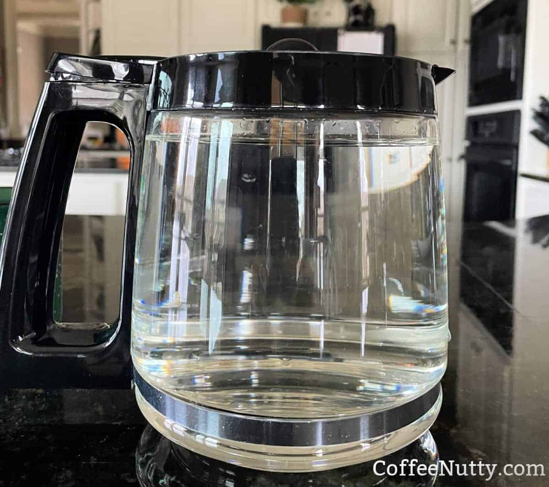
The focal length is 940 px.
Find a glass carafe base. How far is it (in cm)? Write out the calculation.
Pixel: (287, 433)
Edge pixels: (148, 422), (423, 433)
Span in pixels = √((423 - 148)² + (433 - 422)²) = 275 px
Real span ≈ 13.1 cm
Depth = focal length × real span / span in pixels = 940 × 13.1 / 275 = 44.8 cm
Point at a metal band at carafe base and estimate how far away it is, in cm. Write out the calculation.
Pixel: (285, 426)
Edge pixels: (151, 406), (425, 413)
Span in pixels = √((425 - 151)² + (413 - 406)²) = 274 px
Real span ≈ 13.0 cm
Depth = focal length × real span / span in pixels = 940 × 13.0 / 274 = 44.6 cm
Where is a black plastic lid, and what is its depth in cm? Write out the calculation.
Pixel: (297, 81)
Edge pixels: (157, 81), (449, 74)
Span in pixels = √((449 - 157)² + (81 - 74)²) = 292 px
Real span ≈ 13.7 cm
Depth = focal length × real span / span in pixels = 940 × 13.7 / 292 = 44.1 cm
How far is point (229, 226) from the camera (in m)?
0.505
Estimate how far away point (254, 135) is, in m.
0.495
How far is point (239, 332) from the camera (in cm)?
51.6
